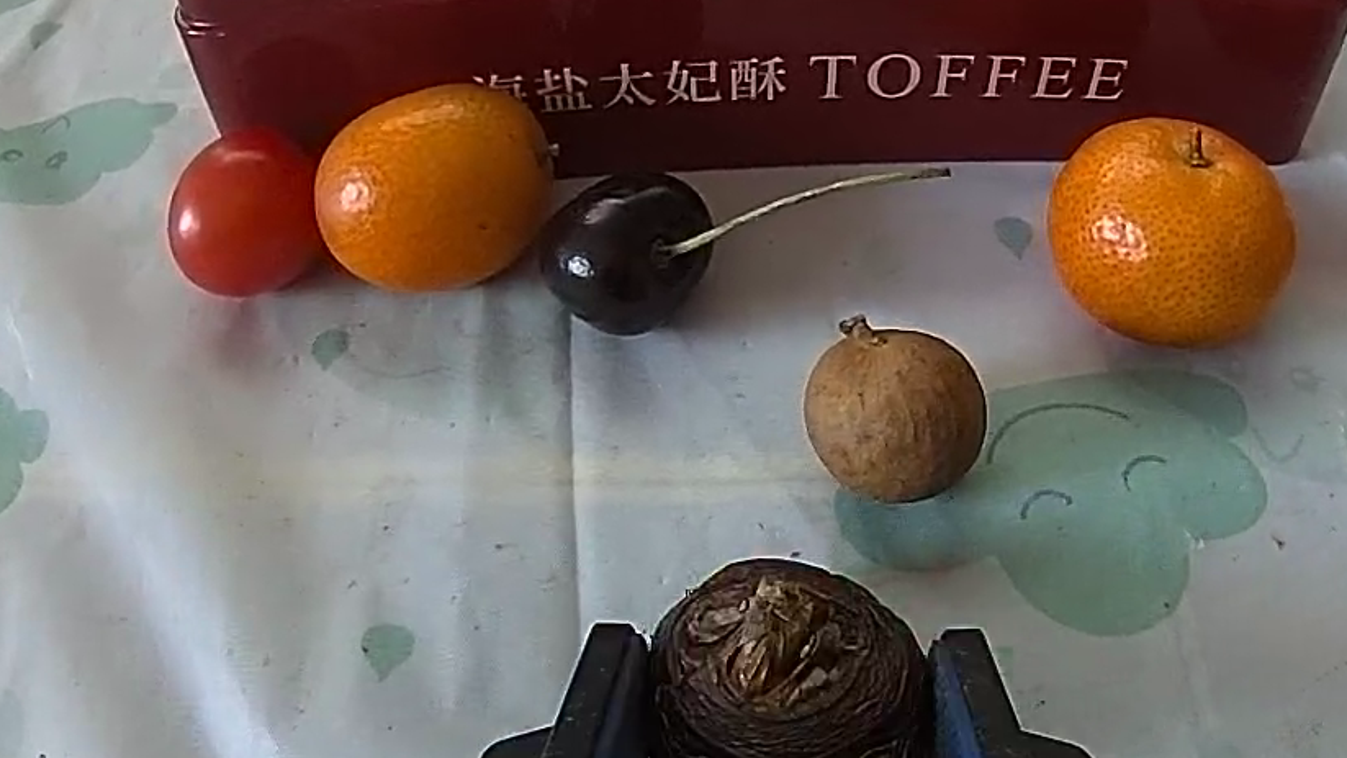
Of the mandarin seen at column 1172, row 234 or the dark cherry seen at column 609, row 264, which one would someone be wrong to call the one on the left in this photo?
the mandarin
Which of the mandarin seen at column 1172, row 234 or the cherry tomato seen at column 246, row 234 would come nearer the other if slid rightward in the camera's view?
the cherry tomato
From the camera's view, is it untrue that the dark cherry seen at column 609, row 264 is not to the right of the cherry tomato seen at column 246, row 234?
yes
